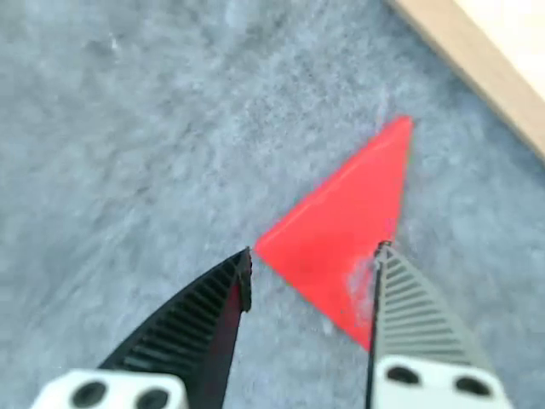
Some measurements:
[request] camera to point (442, 187) distance pls
[reply] about 5.2 inches
[request] From this vantage point, how far off is point (158, 120)?
[reply] about 5.0 inches
[request] In this image, is point (291, 298) over 10 inches away from the camera?
[reply] no
[request] From this vantage point, how far off is point (329, 256)?
[reply] about 5.4 inches
[request] How far back from the lens is point (22, 99)?
[reply] about 4.9 inches
